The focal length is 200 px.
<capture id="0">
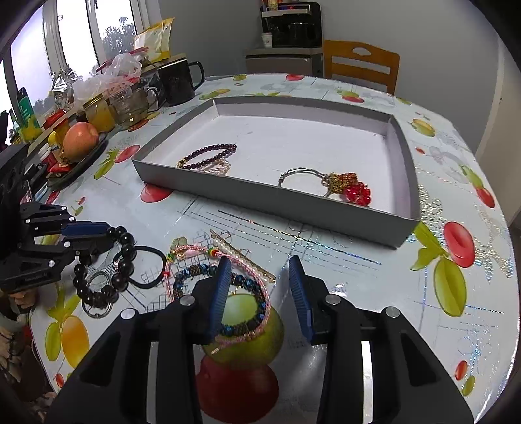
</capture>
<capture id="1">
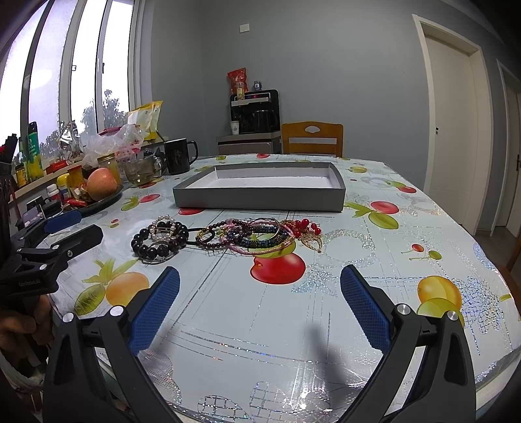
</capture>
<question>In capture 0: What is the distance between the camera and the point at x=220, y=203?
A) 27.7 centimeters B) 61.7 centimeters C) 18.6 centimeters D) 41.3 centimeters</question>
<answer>C) 18.6 centimeters</answer>
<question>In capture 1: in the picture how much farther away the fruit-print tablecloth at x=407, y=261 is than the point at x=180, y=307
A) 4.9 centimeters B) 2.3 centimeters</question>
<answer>B) 2.3 centimeters</answer>
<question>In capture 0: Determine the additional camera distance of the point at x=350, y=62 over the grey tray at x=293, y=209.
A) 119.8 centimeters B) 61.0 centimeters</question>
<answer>B) 61.0 centimeters</answer>
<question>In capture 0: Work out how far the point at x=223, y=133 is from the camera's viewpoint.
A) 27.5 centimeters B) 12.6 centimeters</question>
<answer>A) 27.5 centimeters</answer>
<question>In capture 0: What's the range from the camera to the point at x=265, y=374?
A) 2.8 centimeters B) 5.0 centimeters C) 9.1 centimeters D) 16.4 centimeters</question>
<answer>C) 9.1 centimeters</answer>
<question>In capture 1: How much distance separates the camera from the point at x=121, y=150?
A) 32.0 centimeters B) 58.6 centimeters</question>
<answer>B) 58.6 centimeters</answer>
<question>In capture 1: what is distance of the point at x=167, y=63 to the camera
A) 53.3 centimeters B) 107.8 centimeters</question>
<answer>B) 107.8 centimeters</answer>
